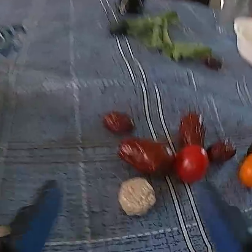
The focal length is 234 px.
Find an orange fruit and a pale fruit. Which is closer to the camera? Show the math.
Orange fruit: at (250, 173), depth ≈ 18.3 cm
Pale fruit: at (137, 196), depth ≈ 15.8 cm
Compare the depths: 15.8 < 18.3
Closer to the camera: pale fruit
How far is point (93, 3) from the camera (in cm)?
47.2
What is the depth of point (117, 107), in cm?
23.6
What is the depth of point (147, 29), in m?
0.387
